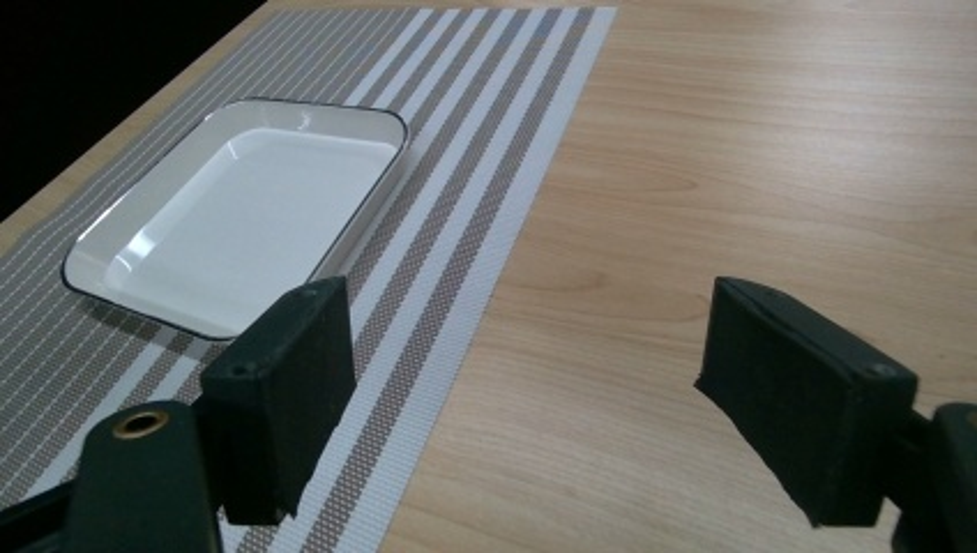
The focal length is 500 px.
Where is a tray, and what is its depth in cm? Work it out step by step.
Pixel: (240, 213)
Edges: (135, 310), (355, 107)
Span in the image = √((355 − 135)² + (310 − 107)²) = 299 px
Physical span ≈ 15.8 cm
Depth = focal length × physical span ÷ span in the image = 500 × 15.8 ÷ 299 = 26.4 cm
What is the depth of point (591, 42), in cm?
31.1
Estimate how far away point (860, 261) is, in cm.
18.9
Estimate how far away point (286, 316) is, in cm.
7.8
